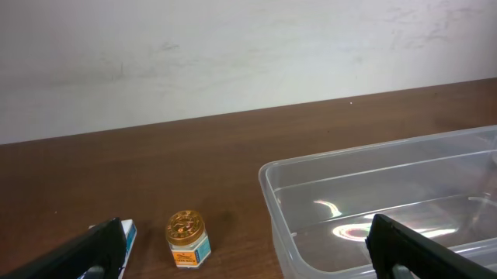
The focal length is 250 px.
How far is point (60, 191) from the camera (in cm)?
39.7
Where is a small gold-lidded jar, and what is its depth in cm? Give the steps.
Pixel: (187, 237)
Edge pixels: (169, 244), (207, 234)
Span in the image = √((207 - 169)² + (244 - 234)²) = 39 px
Physical span ≈ 3.8 cm
Distance from the camera = focal length × physical span / span in the image = 250 × 3.8 / 39 = 24.4 cm
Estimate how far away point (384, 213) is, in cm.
31.4
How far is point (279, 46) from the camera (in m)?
0.58
